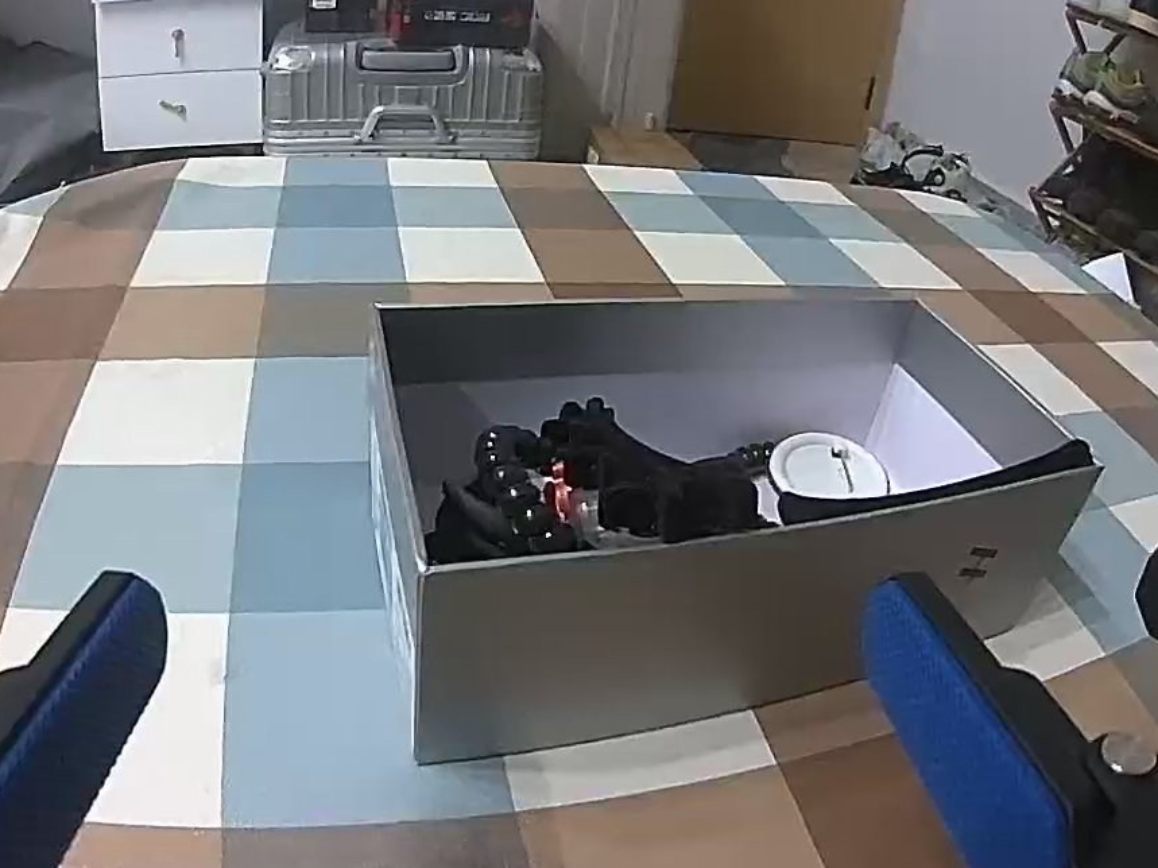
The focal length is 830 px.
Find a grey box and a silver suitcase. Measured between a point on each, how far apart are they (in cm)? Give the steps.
Grey box: at (614, 642), depth: about 16.1 cm
Silver suitcase: at (336, 95), depth: about 133.3 cm
Offset in the image plane: about 58.4 cm
Depth offset = 133.3 - 16.1 = 117.2 cm
Total distance = sqrt(offset in the image plane^2 + depth offset^2) = sqrt(58.4^2 + 117.2^2) = 130.9 cm
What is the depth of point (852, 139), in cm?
237.1
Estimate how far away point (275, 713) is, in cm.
17.9
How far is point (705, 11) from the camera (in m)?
2.08
